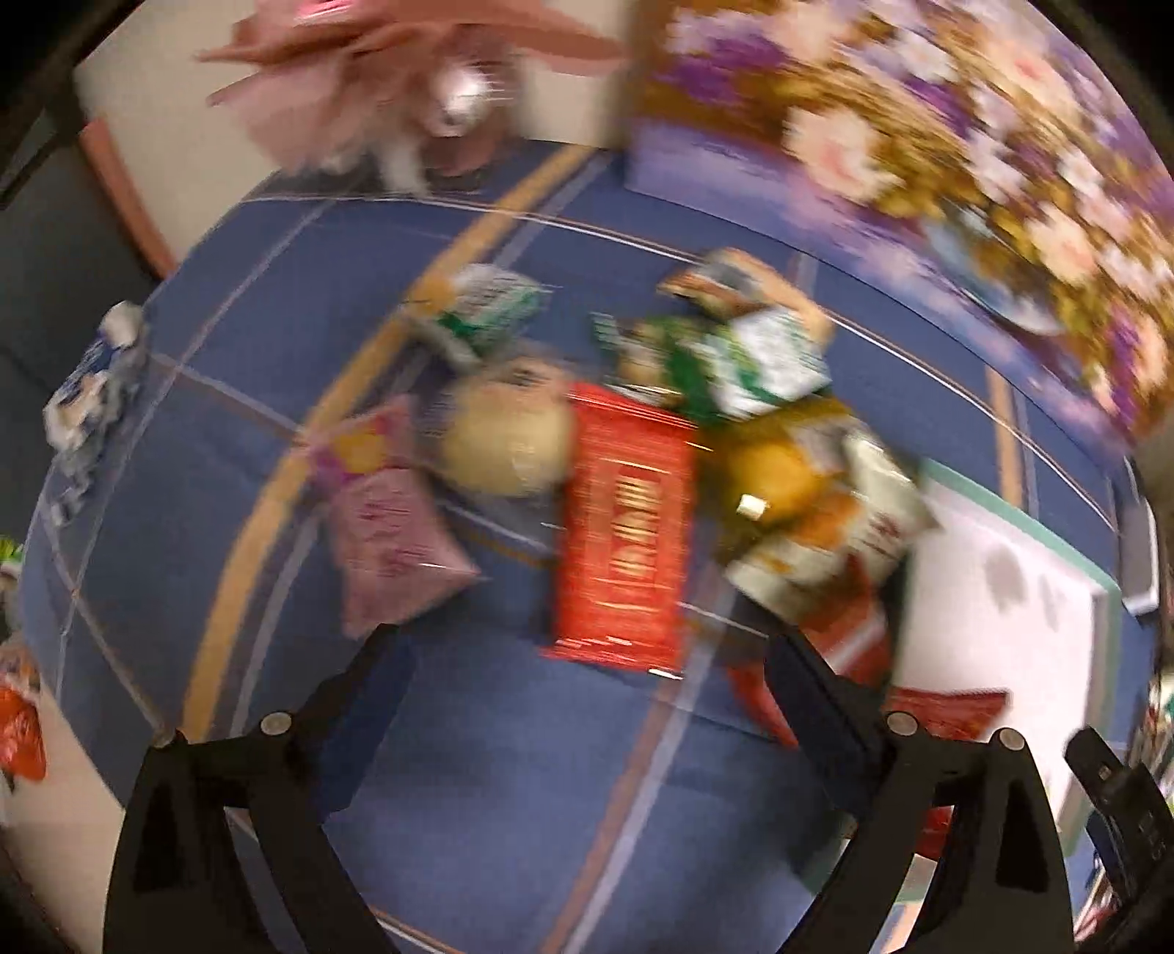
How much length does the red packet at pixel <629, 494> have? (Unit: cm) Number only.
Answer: 11.4
